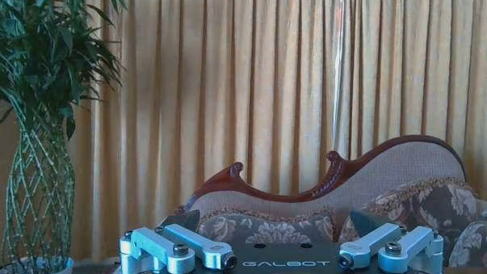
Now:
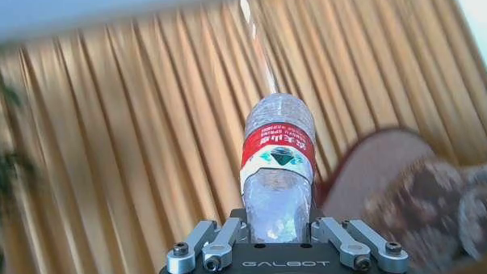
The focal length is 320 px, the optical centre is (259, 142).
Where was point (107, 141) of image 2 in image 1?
[175, 59]
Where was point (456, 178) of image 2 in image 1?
[471, 207]
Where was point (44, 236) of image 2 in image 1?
[104, 121]
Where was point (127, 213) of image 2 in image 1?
[173, 127]
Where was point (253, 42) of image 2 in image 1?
[336, 11]
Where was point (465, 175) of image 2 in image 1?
[481, 209]
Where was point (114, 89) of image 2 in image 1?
[195, 14]
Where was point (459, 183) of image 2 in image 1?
[471, 212]
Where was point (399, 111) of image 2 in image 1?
[451, 126]
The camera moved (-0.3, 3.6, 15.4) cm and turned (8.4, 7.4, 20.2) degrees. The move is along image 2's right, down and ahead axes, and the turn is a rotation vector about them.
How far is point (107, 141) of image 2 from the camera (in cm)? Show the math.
In image 1: (175, 59)
Lens distortion: small
Corrected for the turn = (175, 59) rotated by (-8.4, -7.4, -20.2) degrees = (116, 146)
Parallax in x = 116 − 107 = 9 px, too small to triangulate
Depth ≈ 211.7 cm
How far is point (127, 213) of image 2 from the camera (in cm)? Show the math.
In image 1: (173, 127)
Lens distortion: small
Corrected for the turn = (173, 127) rotated by (-8.4, -7.4, -20.2) degrees = (135, 213)
Parallax in x = 135 − 127 = 8 px, too small to triangulate
Depth ≈ 208.4 cm
